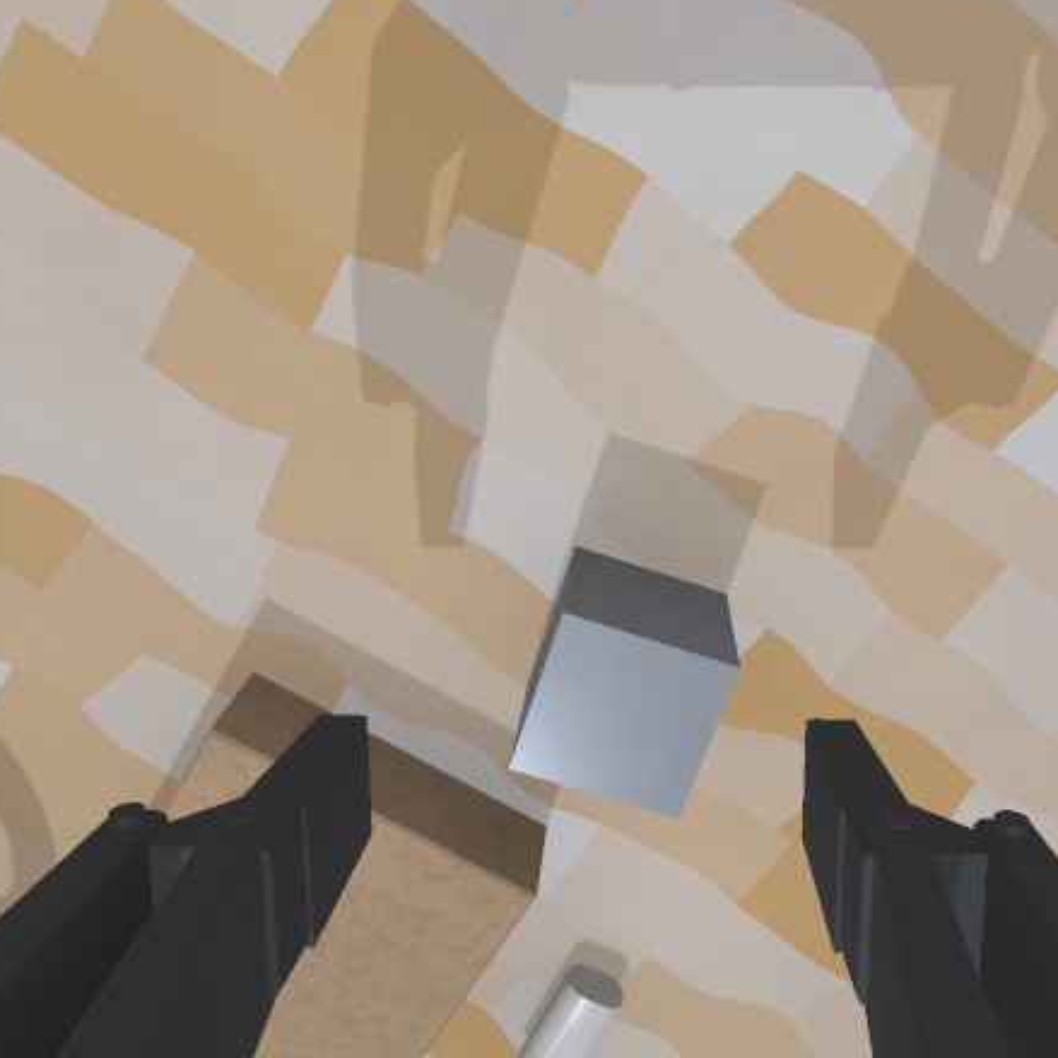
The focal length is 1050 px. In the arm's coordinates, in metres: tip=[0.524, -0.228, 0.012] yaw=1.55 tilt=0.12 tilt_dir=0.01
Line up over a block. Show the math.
Block: at (627, 685)
Spot straight below the gripper: (590, 734)
Gap right in the image: about 0.008 m
Gap up in the image: about 0.010 m
Image right, in the arm's axes = (cos(yaw), sin(yaw)) = (cos(1.55), sin(1.55)) = (0.021, 1.000)
Image up, in the arm's axes = (-sin(yaw), cos(yaw)) = (-1.000, 0.021)
Move = gap right * image right + gap up * image up = 0.008 * (0.021, 1.000) + 0.010 * (-1.000, 0.021) = (-0.010, 0.008) m
New position = tip + move = (0.524, -0.228) + (-0.010, 0.008) = (0.514, -0.220) m
Length of the move = sqrt((-0.010)^2 + 0.008^2) = 0.013 m
Lined up to begin with (within 0.02 m)? 0.013 < 0.02, so yes
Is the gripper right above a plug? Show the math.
Plug: at (574, 1015)
Spot straight below the gripper: (590, 734)
Gap right in the image: about -0.005 m
Gap up in the image: about -0.087 m
Image right, in the arm's axes = (cos(yaw), sin(yaw)) = (cos(1.55), sin(1.55)) = (0.021, 1.000)
Image up, in the arm's axes = (-sin(yaw), cos(yaw)) = (-1.000, 0.021)
Move = gap right * image right + gap up * image up = -0.005 * (0.021, 1.000) + (-0.087) * (-1.000, 0.021) = (0.087, -0.007) m
New position = tip + move = (0.524, -0.228) + (0.087, -0.007) = (0.611, -0.235) m
Length of the move = sqrt(0.087^2 + (-0.007)^2) = 0.087 m
Lined up (within 0.02 m)? 0.087 >= 0.02, so no
